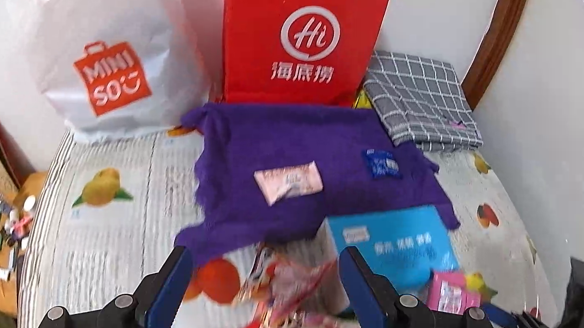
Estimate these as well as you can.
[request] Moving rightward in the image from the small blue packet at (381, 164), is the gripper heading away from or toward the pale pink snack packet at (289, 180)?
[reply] away from
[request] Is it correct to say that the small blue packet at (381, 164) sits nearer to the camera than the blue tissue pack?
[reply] no
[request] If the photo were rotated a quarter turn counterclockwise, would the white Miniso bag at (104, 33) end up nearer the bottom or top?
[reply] bottom
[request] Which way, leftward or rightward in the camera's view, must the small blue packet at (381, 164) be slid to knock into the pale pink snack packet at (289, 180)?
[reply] leftward
